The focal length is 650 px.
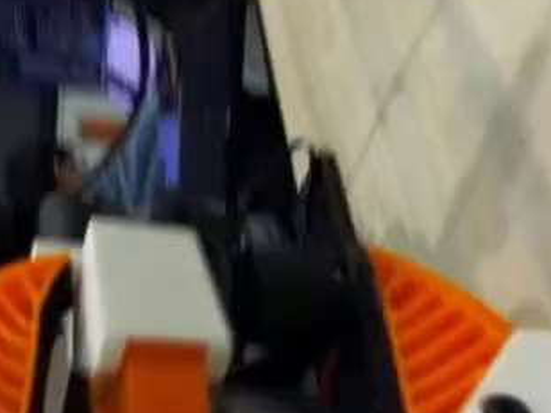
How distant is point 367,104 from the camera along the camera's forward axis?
0.397m

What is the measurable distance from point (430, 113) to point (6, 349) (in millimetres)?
257

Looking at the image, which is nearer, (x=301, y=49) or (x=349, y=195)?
(x=349, y=195)

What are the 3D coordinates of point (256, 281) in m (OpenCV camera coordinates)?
(-0.011, 0.041, 0.358)

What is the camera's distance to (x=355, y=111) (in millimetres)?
411

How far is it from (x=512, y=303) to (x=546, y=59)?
9.6 cm

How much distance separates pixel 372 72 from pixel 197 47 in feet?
1.294

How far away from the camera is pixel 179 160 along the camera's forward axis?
0.786m

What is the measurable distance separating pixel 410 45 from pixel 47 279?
0.258 m

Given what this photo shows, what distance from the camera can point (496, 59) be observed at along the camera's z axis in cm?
29.0

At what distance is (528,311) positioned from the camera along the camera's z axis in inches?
10.50

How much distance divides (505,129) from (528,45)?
0.034 metres

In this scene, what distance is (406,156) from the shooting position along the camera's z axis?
0.354 meters

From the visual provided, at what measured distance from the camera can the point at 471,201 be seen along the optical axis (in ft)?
0.994

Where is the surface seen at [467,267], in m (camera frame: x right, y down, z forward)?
(0.085, 0.027, 0.303)

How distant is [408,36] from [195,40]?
43.7 centimetres

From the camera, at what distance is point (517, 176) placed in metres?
0.275

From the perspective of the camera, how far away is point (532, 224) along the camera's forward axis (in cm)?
26.6

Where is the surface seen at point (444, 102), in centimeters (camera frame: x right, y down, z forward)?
(7.9, -4.9, 32.4)

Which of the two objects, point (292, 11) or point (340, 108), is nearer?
point (340, 108)
